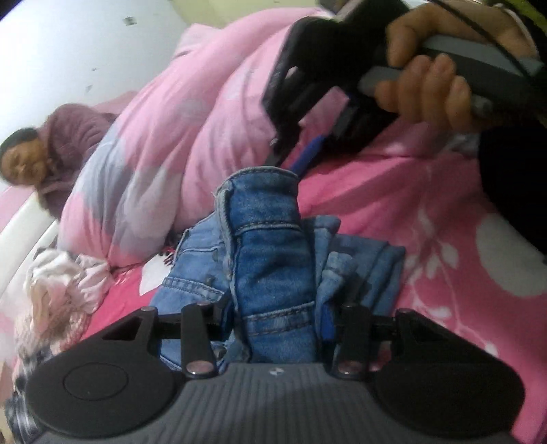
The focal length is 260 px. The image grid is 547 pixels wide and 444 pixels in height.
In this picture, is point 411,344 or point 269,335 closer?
point 411,344

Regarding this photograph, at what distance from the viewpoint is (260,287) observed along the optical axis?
0.119m

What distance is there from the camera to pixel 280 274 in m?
0.121

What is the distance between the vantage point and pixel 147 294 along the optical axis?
0.352 metres

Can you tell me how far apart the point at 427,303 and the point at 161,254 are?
1.370 ft

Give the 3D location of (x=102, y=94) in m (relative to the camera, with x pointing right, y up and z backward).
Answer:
(-1.037, 0.832, -1.090)

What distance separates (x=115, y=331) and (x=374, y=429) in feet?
0.278

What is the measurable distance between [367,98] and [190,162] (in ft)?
0.849

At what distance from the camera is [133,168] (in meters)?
0.339

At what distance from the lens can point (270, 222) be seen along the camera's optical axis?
124 millimetres

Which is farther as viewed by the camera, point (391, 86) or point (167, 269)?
point (167, 269)

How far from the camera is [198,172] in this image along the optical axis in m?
0.342

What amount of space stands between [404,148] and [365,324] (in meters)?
0.254

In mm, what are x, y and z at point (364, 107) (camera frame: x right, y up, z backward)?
(77, 109, -192)

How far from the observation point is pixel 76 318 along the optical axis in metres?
0.389

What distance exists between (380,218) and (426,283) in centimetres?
8.0

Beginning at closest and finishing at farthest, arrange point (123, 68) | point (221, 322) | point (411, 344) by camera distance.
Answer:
point (411, 344)
point (221, 322)
point (123, 68)

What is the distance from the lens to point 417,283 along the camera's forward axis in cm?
16.1

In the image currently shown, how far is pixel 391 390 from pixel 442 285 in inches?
5.30

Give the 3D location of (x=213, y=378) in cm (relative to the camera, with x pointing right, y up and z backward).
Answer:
(-1.6, -3.7, -5.6)

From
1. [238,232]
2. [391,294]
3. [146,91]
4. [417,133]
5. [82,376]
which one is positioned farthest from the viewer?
[146,91]

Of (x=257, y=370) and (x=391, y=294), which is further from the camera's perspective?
(x=391, y=294)

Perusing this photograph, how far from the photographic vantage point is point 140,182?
34.6 centimetres
